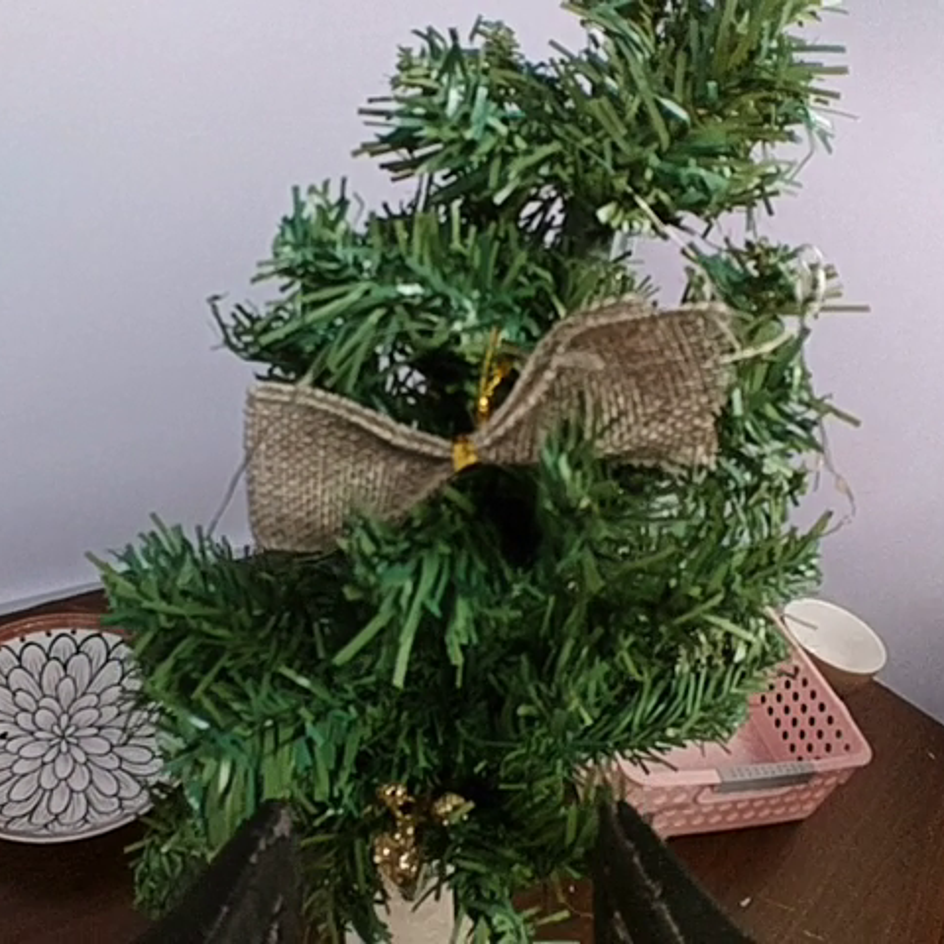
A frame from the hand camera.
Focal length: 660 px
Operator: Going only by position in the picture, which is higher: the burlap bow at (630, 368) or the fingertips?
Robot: the burlap bow at (630, 368)
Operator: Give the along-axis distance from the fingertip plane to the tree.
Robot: approximately 0.048 m
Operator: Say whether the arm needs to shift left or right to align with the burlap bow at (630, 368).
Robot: right
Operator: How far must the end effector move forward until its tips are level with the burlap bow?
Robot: approximately 0.051 m
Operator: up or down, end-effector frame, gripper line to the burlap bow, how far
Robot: up 0.060 m
